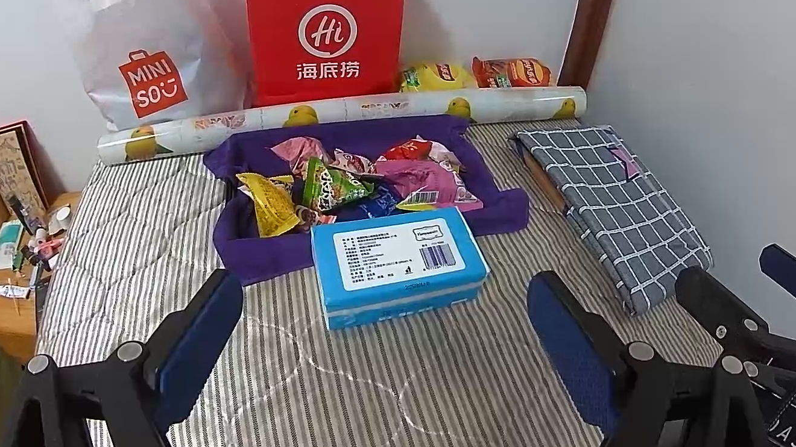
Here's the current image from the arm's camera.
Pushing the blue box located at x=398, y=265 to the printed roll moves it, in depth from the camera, farther
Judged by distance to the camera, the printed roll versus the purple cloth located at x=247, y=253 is farther.
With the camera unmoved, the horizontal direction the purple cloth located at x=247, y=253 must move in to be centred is right.
